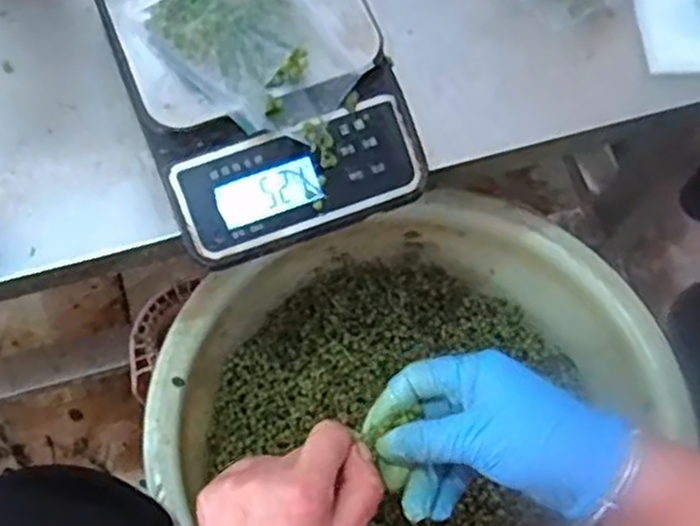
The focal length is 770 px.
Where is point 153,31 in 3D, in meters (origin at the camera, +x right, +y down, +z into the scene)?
(-0.116, -0.132, 0.465)

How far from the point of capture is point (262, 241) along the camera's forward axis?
461 millimetres

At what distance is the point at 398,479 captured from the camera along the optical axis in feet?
1.353

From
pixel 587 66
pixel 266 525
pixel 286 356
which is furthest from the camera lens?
pixel 286 356

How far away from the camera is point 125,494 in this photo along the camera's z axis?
1.515 feet

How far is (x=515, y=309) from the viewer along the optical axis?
2.200 ft

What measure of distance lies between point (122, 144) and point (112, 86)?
0.146 ft

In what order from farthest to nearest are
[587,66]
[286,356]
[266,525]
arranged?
[286,356] → [587,66] → [266,525]

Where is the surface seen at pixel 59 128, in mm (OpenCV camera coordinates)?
(-188, -85, 501)

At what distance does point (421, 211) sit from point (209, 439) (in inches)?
9.73

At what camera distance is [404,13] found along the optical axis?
561mm

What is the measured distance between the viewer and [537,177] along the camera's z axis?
100.8 centimetres

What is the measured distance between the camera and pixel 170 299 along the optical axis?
1.913 feet

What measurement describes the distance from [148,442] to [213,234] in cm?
17.7

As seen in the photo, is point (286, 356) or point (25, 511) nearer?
point (25, 511)

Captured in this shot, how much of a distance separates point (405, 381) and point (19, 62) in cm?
33.4

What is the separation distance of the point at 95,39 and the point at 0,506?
308mm

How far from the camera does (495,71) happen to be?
0.532 meters

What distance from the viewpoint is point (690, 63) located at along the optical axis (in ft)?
1.760

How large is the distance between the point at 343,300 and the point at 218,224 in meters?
0.192

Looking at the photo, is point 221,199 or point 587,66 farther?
point 587,66

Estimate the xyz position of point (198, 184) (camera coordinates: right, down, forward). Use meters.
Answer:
(-0.090, -0.044, 0.458)

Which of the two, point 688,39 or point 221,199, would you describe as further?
point 688,39
